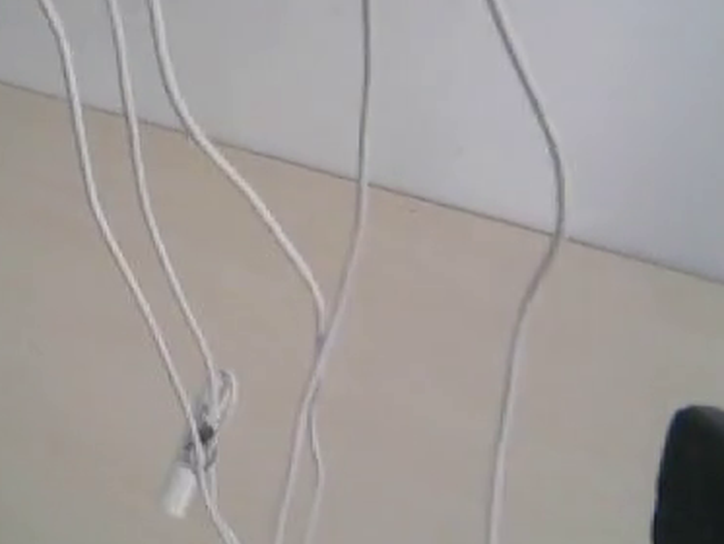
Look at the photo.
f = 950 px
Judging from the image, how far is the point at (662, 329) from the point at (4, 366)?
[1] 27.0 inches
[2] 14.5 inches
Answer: 2
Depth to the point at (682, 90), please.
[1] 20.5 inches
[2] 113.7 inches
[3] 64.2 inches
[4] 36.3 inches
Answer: 1
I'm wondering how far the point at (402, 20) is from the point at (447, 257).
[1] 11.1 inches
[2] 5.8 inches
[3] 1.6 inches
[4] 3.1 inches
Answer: 2
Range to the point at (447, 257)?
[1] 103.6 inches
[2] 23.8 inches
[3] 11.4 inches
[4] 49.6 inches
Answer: 2
